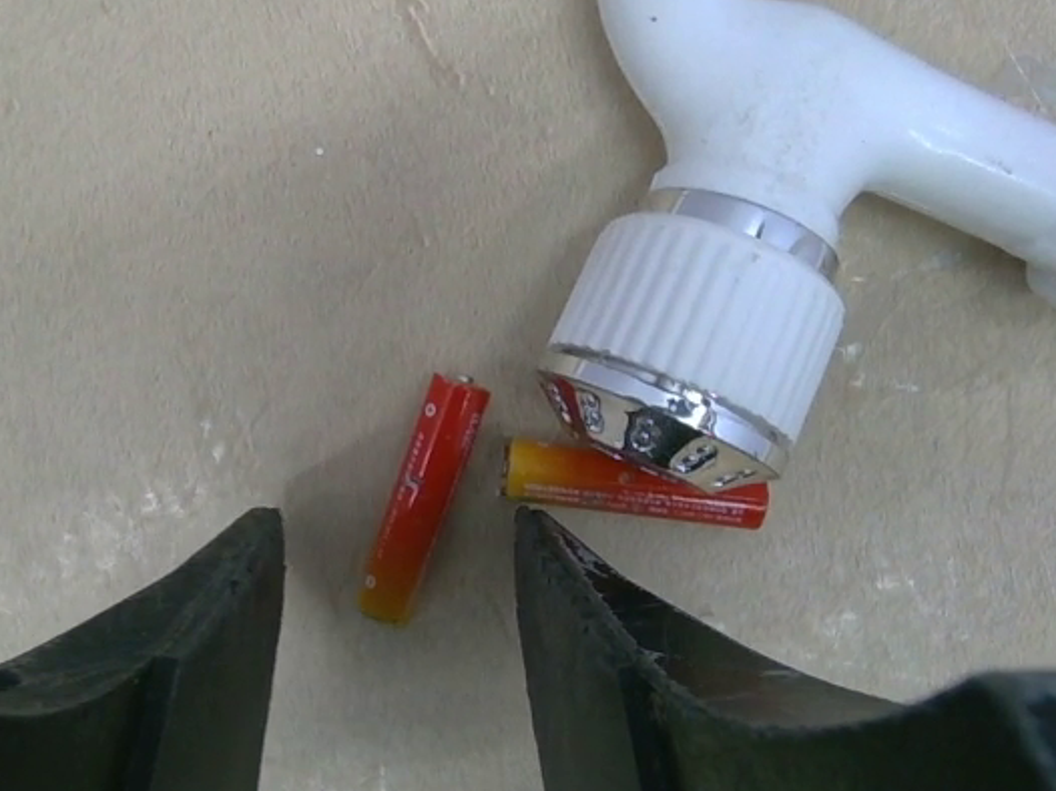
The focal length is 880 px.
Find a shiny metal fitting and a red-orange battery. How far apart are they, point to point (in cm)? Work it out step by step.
Shiny metal fitting: pixel (651, 418), depth ≈ 11.8 cm
Red-orange battery: pixel (454, 402), depth ≈ 14.7 cm
Gap in the image plane ≈ 2.5 cm
Depth gap = 14.7 − 11.8 = 2.9 cm
Total distance = √(gap in the image plane² + depth gap²) = √(2.5² + 2.9²) = 3.8 cm
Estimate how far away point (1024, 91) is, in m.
0.142
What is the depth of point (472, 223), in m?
0.150
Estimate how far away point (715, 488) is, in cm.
12.4
